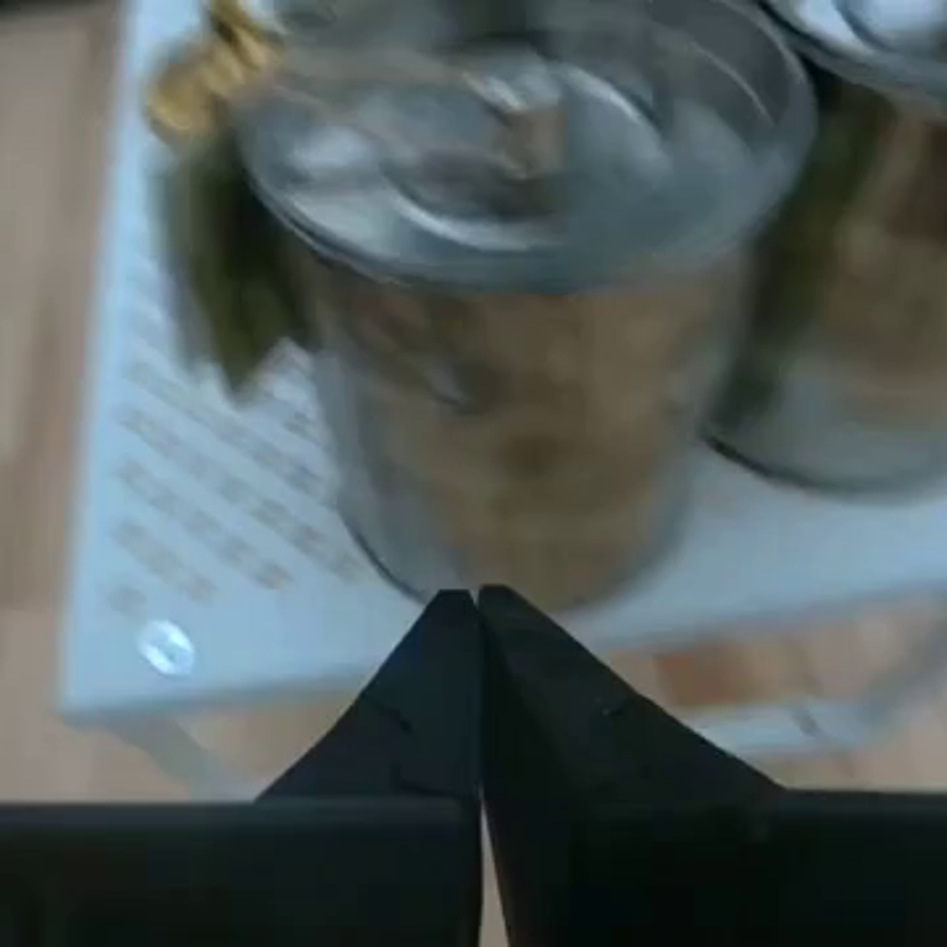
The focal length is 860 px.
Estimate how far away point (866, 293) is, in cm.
13.6
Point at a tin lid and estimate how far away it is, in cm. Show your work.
Location: (548, 156)
Edge pixels: (243, 145), (806, 145)
Apparent size = 806 − 243 = 563 px
Physical size ≈ 7.2 cm
Depth = focal length × physical size / apparent size = 860 × 7.2 / 563 = 11.0 cm
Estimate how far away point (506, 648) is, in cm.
8.5
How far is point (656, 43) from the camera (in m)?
0.126
